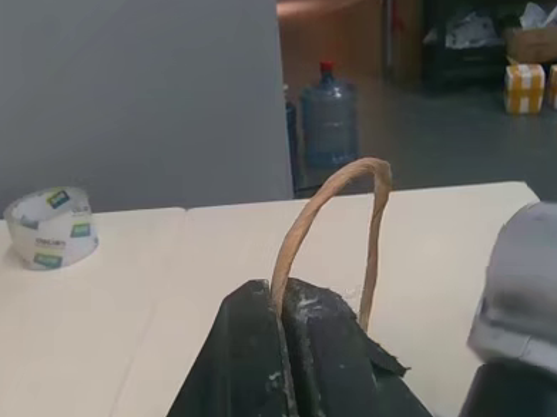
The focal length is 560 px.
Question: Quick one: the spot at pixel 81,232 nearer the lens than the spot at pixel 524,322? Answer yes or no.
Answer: no

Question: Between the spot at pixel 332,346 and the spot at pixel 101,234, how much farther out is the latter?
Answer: 56.7 cm

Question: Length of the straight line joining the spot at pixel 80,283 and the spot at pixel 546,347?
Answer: 46.0 cm

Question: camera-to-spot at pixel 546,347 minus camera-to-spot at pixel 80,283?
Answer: -35.8 cm

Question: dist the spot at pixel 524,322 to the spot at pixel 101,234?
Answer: 53.1 cm

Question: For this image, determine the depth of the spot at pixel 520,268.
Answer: 19.5 cm

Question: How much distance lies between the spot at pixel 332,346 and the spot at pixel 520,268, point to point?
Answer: 14.5 cm

